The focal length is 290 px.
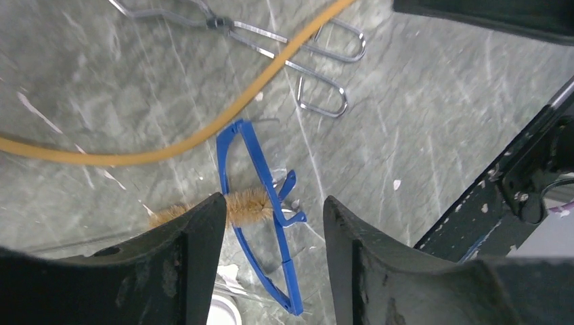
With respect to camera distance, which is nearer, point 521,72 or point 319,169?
point 319,169

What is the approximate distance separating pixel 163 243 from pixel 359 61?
0.728ft

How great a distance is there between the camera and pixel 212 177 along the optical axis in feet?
0.73

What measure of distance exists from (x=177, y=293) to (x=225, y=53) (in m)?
0.17

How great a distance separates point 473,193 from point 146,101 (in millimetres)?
339

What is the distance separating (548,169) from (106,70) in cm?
45.8

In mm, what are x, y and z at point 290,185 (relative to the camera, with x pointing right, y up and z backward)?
(4, -18, -242)

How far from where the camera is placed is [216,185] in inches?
8.89

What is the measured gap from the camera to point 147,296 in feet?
0.21

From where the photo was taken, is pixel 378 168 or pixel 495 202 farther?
pixel 495 202

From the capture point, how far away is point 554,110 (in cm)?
34.4

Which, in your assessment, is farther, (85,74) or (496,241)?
(496,241)

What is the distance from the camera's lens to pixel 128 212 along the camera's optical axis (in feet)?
0.68

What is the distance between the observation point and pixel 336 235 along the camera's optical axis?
0.11 m

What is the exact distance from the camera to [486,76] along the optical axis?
0.30 m

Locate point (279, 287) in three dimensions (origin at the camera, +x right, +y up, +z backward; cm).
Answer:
(-0.6, -11.0, -26.2)

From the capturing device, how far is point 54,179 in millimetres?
189
